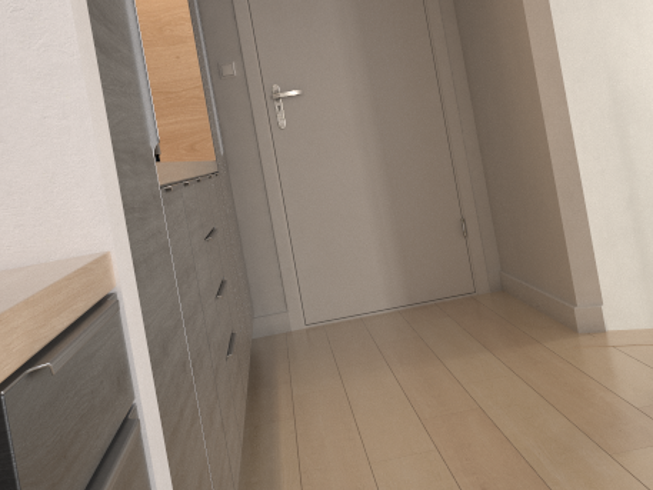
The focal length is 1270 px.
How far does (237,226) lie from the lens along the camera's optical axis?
5911 millimetres

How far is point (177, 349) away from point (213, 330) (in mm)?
924

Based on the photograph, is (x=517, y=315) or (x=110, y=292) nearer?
(x=110, y=292)

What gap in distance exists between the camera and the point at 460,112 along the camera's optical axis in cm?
605

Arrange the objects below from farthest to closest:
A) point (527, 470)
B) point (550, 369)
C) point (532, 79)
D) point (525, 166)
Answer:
point (525, 166) > point (532, 79) > point (550, 369) > point (527, 470)

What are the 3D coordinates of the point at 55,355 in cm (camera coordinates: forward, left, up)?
(98, 20, -8)

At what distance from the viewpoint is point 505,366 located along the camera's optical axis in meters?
4.26

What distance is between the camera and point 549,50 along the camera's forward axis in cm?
448

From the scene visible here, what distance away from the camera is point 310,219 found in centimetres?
605

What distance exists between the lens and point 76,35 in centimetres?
144

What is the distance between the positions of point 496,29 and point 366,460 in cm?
232

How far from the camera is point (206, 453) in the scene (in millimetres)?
2233

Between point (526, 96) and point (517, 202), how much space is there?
70 cm

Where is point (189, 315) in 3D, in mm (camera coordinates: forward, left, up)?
(2366, 250, -126)

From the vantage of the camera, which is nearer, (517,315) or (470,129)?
(517,315)

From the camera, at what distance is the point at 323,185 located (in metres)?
6.04

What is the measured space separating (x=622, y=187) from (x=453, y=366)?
37.7 inches

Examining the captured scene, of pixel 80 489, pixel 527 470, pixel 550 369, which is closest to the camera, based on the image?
pixel 80 489

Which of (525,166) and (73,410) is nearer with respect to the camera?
(73,410)

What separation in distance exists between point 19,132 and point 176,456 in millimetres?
541

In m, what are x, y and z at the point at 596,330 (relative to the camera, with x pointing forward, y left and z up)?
(4.55, -0.97, -0.31)

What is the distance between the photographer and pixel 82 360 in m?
1.16

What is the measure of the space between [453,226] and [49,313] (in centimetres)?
512
